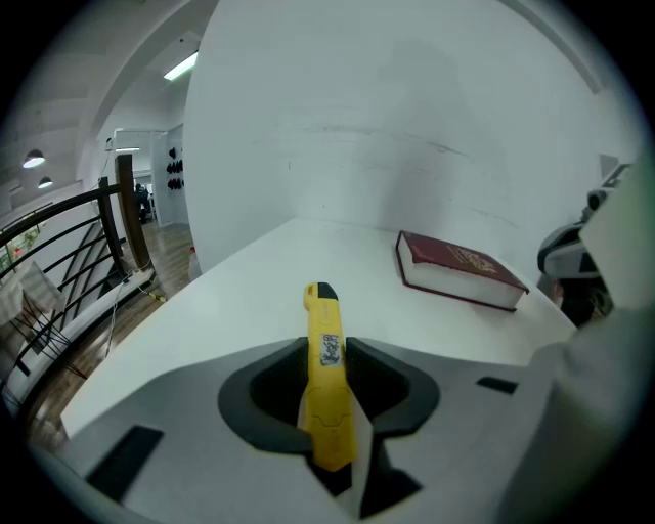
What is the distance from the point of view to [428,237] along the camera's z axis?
0.966 feet

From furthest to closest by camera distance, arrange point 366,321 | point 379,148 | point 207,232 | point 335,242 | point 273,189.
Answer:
point 207,232, point 273,189, point 379,148, point 335,242, point 366,321

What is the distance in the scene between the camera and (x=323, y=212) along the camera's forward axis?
491 mm

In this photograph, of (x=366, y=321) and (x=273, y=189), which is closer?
(x=366, y=321)

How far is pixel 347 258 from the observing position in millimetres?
275

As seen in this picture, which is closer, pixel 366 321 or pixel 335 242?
pixel 366 321

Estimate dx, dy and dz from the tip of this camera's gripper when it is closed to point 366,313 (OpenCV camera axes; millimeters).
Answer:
(36, 4, 52)

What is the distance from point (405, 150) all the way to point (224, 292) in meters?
0.54

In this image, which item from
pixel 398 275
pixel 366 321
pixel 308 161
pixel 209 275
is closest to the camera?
pixel 366 321

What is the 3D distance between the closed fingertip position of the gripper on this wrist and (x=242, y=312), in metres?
0.10

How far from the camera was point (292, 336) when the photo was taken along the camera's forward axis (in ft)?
0.43

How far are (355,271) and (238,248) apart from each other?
573mm

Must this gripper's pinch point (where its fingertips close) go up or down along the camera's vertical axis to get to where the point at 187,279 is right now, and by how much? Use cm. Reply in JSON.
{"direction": "down", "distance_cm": 14.6}

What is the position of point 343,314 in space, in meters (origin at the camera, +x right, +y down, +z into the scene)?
(0.017, 0.057, 0.159)

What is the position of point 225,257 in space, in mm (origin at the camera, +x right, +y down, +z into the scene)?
(-478, -20, 653)

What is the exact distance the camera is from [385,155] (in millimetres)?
383

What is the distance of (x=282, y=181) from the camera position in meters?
0.47

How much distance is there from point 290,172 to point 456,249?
0.50m

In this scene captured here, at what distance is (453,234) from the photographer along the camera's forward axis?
0.44 metres

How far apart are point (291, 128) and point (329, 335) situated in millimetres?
555

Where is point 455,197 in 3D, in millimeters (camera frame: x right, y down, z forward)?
(411, -207, 389)

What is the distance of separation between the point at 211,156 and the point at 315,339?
73.2 cm

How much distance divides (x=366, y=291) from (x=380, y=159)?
1.323 ft

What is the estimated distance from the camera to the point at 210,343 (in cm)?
10.9

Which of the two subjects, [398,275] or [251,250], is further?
[251,250]

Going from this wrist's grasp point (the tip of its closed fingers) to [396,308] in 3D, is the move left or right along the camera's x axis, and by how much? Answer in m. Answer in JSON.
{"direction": "right", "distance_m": 0.074}

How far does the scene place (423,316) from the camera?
0.526 ft
